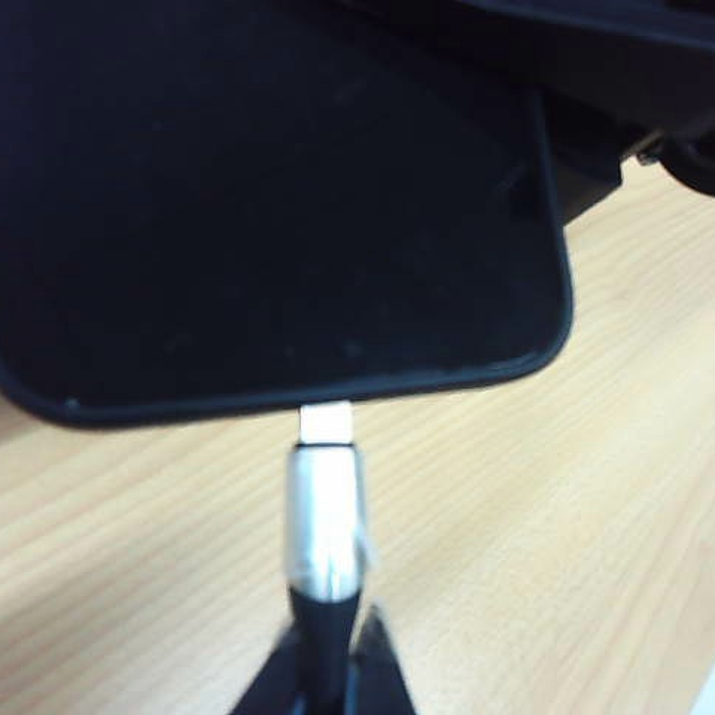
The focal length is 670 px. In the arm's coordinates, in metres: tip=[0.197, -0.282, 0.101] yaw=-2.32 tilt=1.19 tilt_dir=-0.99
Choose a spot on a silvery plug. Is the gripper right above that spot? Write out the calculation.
Silvery plug: at (328, 514)
Spot straight below the gripper: (175, 699)
Gap right in the image ≈ -0.010 m, after correcting for the viewing angle (in raw pixels, the point is right of the landing spot)
Gap up in the image ≈ 0.010 m
Image right, in the arm's axes = (cos(yaw), sin(yaw)) = (cos(-2.32), sin(-2.32)) = (-0.681, -0.732)
Image up, in the arm's axes = (-sin(yaw), cos(yaw)) = (0.732, -0.681)
Move = gap right × image right + gap up × image up = -0.010 × (-0.681, -0.732) + 0.010 × (0.732, -0.681) = (0.014, 0.001) m
Goal = tip + move = (0.197, -0.282) + (0.014, 0.001) = (0.211, -0.281) m
Length of the move = √(0.014² + 0.001²) = 0.014 m
Lined up (within 0.02 m)? 0.014 < 0.02, so yes
